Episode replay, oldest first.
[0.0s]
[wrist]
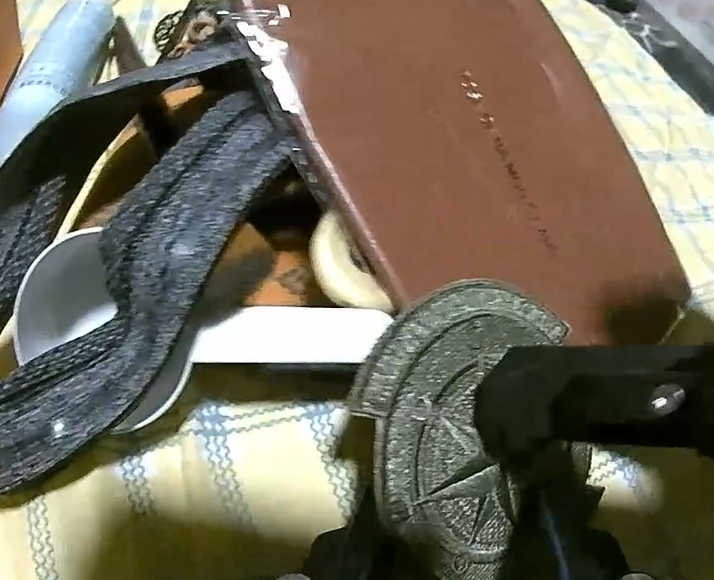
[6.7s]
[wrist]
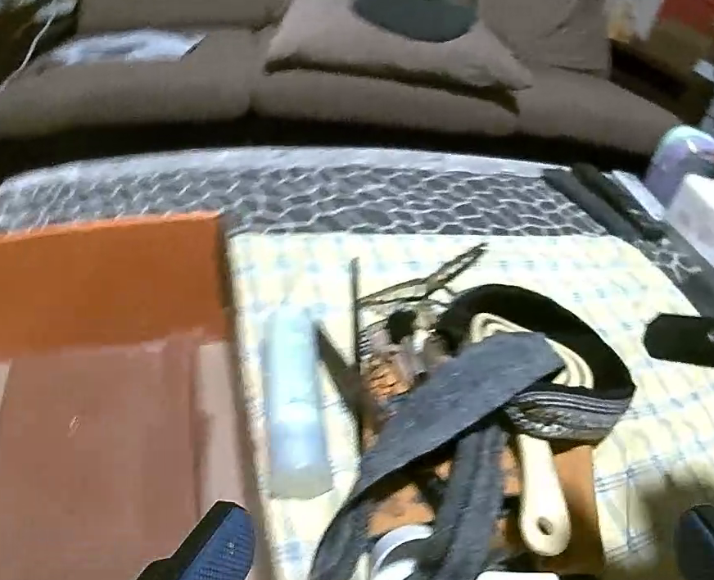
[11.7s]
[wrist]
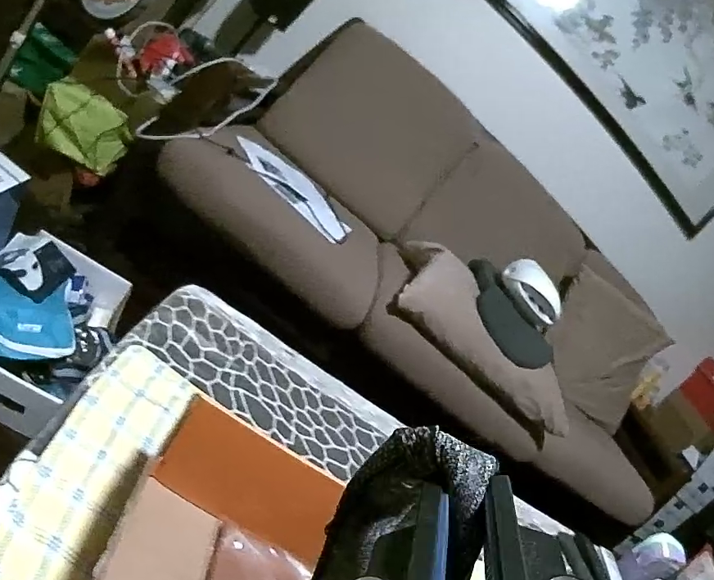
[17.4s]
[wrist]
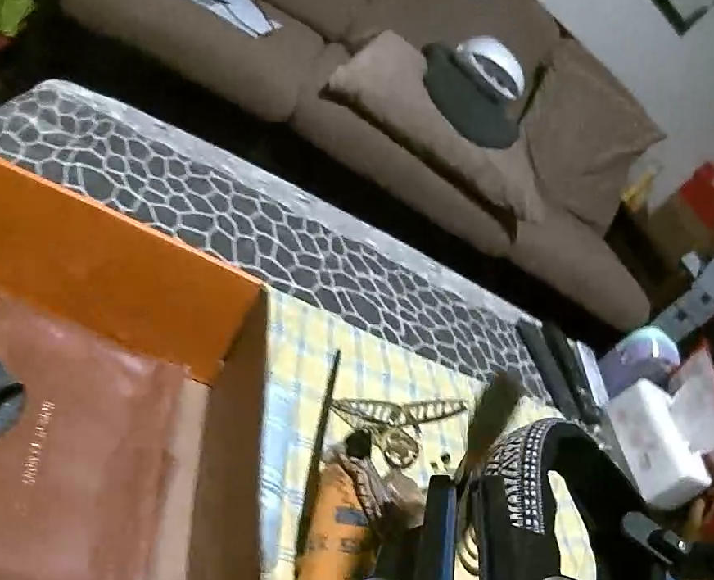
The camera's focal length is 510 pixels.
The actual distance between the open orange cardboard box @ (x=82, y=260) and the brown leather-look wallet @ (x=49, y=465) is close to 11.4 cm.
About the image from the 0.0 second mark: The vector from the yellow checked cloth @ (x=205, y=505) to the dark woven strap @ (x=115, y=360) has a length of 4.4 cm.
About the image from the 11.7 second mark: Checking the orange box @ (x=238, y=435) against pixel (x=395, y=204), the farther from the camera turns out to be pixel (x=395, y=204).
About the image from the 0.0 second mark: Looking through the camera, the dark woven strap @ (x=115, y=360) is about 10.4 cm away.
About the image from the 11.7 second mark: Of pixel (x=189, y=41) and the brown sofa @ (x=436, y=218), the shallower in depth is pixel (x=189, y=41).
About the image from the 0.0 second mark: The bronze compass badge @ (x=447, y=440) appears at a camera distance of 11.1 cm.
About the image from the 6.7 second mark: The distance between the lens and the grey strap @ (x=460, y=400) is 24.5 cm.
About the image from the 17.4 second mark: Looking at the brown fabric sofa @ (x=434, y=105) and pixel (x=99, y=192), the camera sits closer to pixel (x=99, y=192).
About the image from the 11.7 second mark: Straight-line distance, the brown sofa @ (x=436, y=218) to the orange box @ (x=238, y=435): 139.3 cm.
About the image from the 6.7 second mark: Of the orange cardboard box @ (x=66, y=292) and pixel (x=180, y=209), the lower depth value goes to the orange cardboard box @ (x=66, y=292).
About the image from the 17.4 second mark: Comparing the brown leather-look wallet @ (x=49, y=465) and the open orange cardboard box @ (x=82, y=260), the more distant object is the open orange cardboard box.
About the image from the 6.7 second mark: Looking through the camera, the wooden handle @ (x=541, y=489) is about 22.4 cm away.
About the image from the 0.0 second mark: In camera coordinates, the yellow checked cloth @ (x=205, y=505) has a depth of 11.8 cm.
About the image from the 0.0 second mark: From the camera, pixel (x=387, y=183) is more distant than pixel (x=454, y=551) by 3.1 cm.
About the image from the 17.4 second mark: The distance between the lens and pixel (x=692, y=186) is 199.9 cm.
